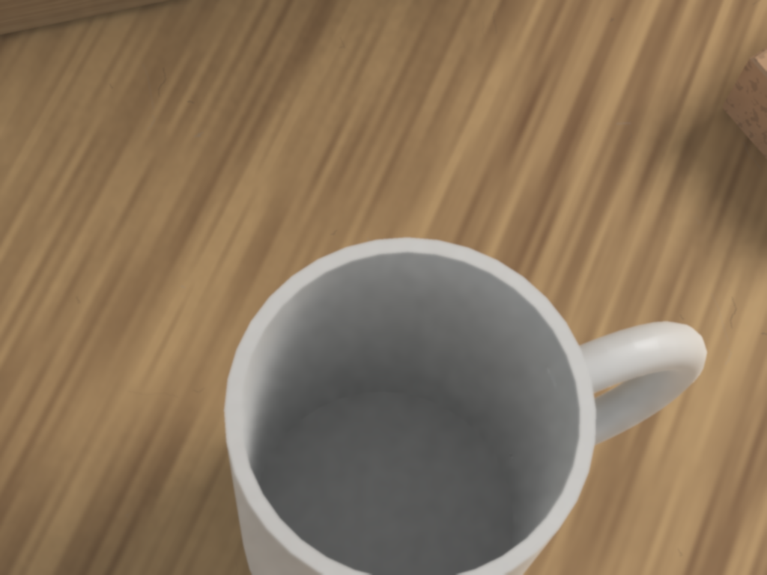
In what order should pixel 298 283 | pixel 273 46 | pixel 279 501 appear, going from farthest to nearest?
pixel 273 46 > pixel 279 501 > pixel 298 283

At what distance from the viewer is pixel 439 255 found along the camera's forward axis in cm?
29.8

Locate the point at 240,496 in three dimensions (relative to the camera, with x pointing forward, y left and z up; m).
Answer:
(0.294, 0.027, -0.040)

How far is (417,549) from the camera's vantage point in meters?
0.373

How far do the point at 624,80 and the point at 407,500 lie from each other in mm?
133

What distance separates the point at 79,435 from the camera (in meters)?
0.382

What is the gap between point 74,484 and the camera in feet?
1.239

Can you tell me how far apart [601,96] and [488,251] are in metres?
0.056

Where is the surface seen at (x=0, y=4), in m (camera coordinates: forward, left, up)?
(0.403, 0.100, 0.074)

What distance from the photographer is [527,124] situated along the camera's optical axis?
16.48 inches

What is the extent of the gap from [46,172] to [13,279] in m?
0.031

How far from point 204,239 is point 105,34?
0.066 m

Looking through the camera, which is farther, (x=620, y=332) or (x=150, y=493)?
(x=150, y=493)

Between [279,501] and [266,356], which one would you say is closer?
[266,356]

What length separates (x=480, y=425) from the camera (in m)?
0.377

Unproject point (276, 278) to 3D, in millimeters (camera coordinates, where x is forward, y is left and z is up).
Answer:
(399, 28, 2)

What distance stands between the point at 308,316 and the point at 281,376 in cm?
2.5

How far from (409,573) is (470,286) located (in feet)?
0.308

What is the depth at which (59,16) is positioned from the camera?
0.416 metres

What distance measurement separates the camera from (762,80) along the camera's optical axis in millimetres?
398

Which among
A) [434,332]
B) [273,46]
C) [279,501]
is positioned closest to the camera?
[434,332]

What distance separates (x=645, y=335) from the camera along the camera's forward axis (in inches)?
12.16

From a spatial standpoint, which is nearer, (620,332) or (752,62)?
(620,332)
